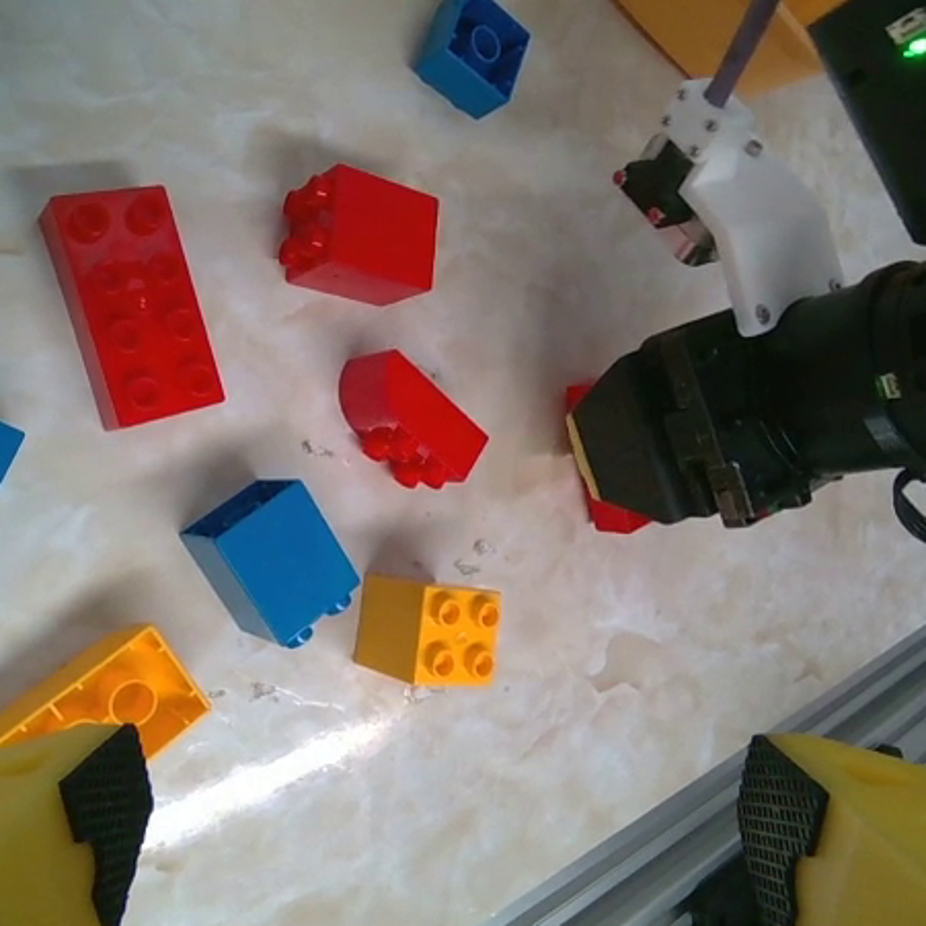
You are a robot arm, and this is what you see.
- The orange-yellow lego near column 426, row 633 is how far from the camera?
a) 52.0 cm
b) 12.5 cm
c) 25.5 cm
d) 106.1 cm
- c
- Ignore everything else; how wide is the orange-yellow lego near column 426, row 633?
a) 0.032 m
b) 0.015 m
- a
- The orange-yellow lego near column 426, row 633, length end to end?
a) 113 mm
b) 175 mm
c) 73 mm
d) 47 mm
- d
